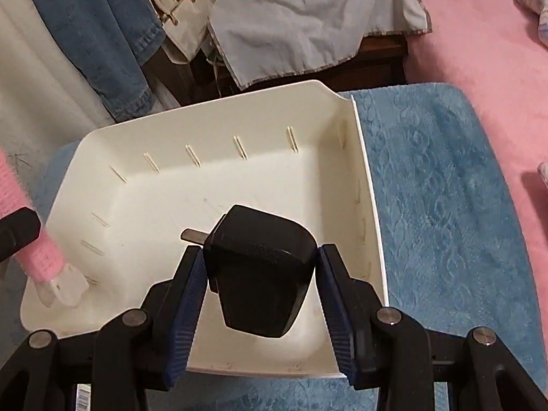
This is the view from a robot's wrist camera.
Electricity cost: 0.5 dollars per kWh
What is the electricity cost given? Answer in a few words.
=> 0.5 dollars per kWh
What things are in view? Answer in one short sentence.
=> There is a black plug adapter between gripper fingers, a white tray, a blue textured surface, pink fabric, grey cloth and some denim.
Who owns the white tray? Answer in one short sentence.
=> I can't tell from the photo who owns the white tray.
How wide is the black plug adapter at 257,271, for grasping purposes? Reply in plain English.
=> I'd say 0.039 m.
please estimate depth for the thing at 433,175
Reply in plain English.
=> It's roughly 0.294 m from the lens.
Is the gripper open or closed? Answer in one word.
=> Open
